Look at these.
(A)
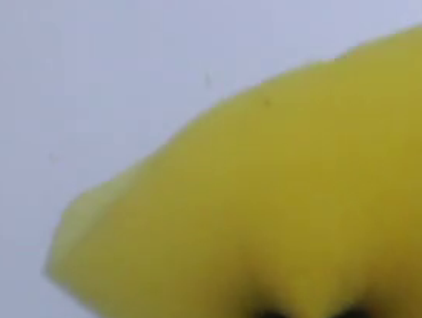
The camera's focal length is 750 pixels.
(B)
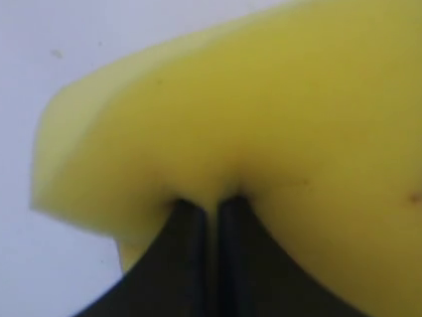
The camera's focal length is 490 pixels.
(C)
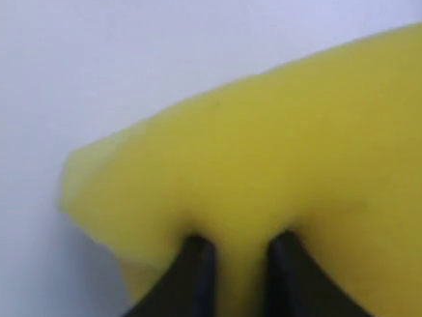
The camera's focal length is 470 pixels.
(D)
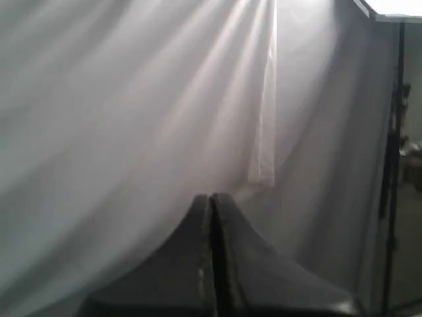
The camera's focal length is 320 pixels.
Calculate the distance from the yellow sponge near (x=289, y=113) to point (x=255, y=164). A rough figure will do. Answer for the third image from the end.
17 mm.
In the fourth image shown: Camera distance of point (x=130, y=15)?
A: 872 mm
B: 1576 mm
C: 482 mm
A
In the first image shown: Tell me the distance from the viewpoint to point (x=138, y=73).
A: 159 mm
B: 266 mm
B
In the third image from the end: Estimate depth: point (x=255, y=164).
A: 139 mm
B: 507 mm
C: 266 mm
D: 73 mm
A
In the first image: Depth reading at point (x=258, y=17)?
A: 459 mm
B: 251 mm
B
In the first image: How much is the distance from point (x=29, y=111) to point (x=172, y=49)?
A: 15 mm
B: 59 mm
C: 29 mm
B
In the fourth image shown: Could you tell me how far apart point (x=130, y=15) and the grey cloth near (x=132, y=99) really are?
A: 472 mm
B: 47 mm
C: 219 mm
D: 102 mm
C
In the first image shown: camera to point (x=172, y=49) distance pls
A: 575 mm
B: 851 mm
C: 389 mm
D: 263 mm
D
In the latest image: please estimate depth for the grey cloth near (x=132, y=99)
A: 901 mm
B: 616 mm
A
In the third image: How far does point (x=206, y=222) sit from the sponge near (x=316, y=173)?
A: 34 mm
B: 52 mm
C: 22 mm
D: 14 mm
A
